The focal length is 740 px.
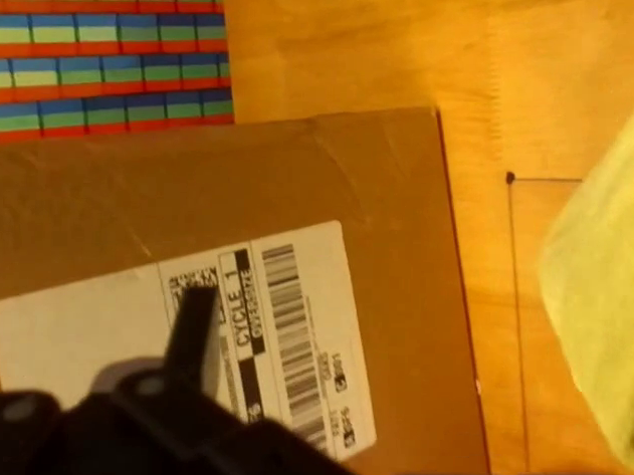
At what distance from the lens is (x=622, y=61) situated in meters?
0.305

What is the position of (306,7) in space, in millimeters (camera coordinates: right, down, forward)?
(-6, -139, 439)

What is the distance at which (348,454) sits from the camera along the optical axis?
0.320 metres

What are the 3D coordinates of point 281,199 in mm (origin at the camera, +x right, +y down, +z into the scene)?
(-15, -16, 303)

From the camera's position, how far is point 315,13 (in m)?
0.434

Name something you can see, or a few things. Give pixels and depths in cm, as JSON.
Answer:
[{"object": "barcode", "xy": [293, 348], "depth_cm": 30.3}]

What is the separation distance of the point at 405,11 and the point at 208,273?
0.191 metres

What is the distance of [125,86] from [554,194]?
1.703 feet

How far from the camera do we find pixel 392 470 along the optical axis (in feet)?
1.113

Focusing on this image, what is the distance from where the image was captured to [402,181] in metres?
0.356

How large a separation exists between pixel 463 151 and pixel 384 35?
0.261 feet

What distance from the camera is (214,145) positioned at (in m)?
0.283

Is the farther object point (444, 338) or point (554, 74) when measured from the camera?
point (444, 338)

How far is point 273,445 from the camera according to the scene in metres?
0.094

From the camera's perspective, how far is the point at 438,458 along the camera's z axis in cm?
36.3

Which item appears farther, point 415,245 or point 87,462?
point 415,245

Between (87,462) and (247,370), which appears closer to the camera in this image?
(87,462)

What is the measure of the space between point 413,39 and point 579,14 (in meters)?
0.091
